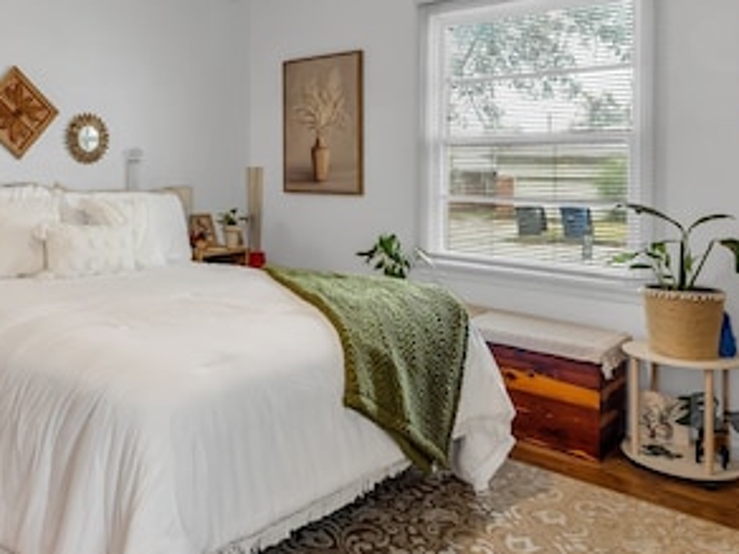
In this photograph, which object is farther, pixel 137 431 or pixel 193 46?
pixel 193 46

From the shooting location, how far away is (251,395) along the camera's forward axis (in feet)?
6.31

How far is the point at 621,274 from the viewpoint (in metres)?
3.79

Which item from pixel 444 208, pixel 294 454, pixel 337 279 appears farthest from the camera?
pixel 444 208

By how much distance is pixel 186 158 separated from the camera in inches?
178

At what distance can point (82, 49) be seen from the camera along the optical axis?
12.3 ft

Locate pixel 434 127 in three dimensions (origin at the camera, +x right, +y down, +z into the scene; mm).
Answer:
(344, -890, 4222)

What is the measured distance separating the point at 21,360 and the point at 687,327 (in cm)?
263

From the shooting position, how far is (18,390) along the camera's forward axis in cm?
188

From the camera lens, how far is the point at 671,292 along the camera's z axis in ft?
10.8

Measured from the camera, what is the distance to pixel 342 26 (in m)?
4.44

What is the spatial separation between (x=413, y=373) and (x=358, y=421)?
321 mm

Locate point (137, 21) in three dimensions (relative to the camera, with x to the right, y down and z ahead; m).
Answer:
(-1.46, -1.62, 4.08)

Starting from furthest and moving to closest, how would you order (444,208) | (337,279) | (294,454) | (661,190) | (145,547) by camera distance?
1. (444,208)
2. (661,190)
3. (337,279)
4. (294,454)
5. (145,547)

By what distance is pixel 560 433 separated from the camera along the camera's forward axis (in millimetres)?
3568

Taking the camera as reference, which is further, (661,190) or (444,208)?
(444,208)

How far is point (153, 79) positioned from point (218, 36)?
0.69 metres

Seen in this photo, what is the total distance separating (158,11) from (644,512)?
12.0ft

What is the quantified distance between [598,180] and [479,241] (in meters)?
0.71

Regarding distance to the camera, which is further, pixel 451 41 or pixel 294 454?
pixel 451 41

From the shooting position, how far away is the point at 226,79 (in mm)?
4775

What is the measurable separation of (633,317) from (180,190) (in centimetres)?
260

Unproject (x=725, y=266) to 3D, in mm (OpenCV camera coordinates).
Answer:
(1501, -74, 3536)
